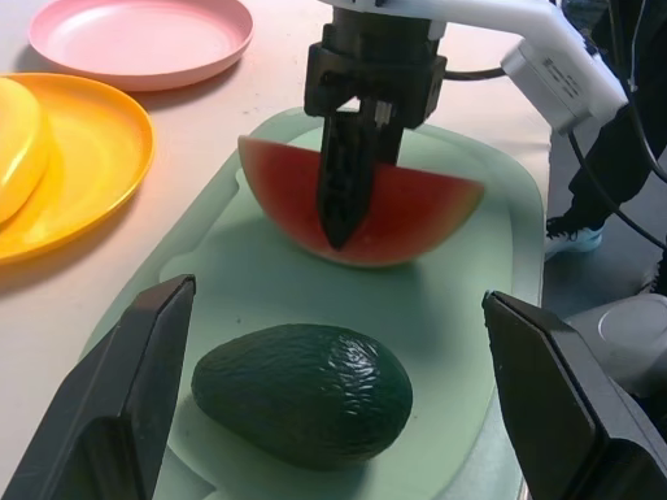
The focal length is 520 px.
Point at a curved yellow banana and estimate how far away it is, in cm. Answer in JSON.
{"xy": [4, 178], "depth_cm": 31.1}
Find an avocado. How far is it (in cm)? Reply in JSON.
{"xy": [318, 395], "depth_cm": 18.6}
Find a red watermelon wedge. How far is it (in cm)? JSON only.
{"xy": [417, 207], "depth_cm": 25.7}
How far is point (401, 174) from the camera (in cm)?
25.0
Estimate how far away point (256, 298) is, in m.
0.29
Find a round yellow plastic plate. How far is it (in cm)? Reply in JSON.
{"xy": [103, 126], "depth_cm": 38.3}
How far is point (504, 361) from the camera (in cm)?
11.4
